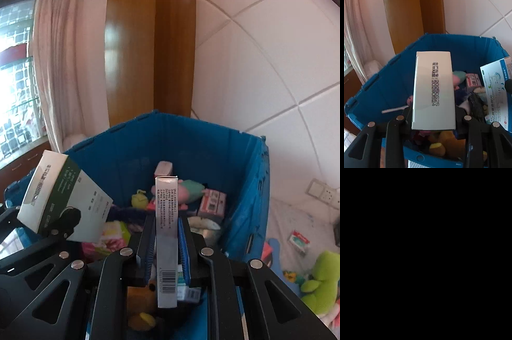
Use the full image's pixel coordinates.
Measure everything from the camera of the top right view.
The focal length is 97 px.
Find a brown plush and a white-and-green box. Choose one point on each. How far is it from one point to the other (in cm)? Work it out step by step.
Brown plush: pixel (441, 143), depth ≈ 19.0 cm
White-and-green box: pixel (434, 91), depth ≈ 8.2 cm
Gap across the image ≈ 15.3 cm
Depth gap = 19.0 − 8.2 = 10.8 cm
Total distance = √(gap across the image² + depth gap²) = √(15.3² + 10.8²) = 18.7 cm
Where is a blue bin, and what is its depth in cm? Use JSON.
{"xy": [389, 88], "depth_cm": 28.0}
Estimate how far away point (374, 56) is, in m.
1.13
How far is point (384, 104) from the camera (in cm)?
25.5
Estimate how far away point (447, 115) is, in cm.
7.3
